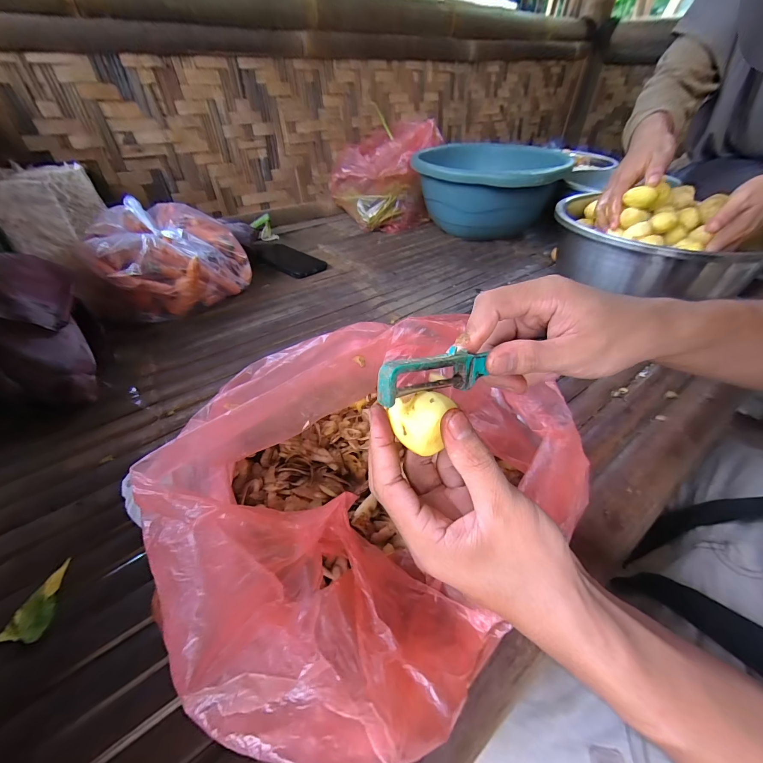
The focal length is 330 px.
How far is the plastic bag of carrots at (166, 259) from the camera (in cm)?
53.6
